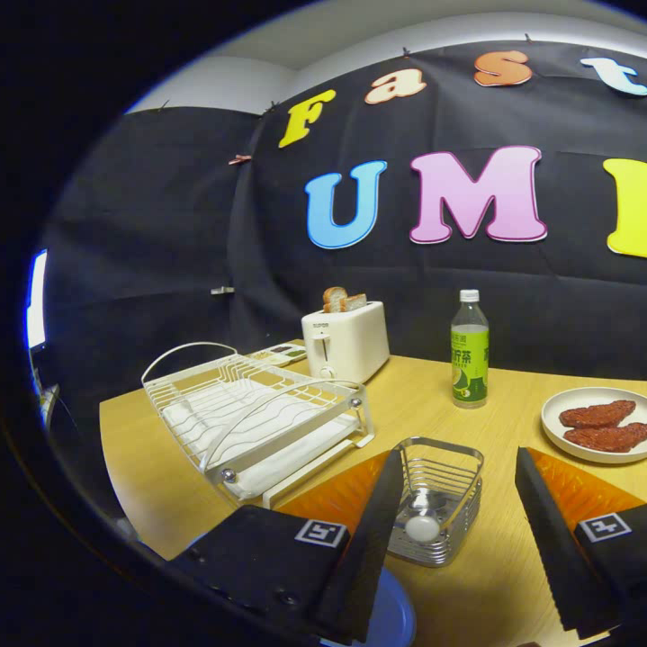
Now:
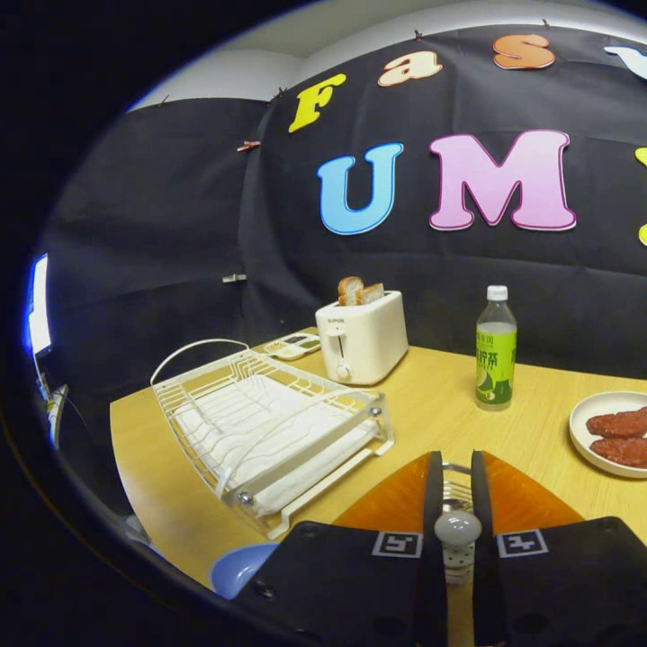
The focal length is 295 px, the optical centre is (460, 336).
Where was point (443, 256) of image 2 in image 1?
[422, 269]
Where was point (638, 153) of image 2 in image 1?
[606, 164]
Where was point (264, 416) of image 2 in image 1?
[250, 414]
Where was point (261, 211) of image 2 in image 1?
[250, 225]
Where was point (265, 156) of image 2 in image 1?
[256, 170]
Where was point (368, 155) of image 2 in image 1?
[353, 172]
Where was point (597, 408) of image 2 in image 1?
[569, 403]
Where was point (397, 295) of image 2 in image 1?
[378, 305]
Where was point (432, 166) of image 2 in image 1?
[413, 183]
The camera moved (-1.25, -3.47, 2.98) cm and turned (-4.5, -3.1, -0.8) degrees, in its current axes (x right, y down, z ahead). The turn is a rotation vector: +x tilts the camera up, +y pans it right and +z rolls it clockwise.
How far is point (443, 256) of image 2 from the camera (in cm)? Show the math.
In image 1: (422, 269)
Lens distortion: too large to triangulate
Depth by eye ~ 66.5 cm
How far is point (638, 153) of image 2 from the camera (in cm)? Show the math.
In image 1: (606, 164)
Lens distortion: too large to triangulate
Depth by eye ~ 44.1 cm
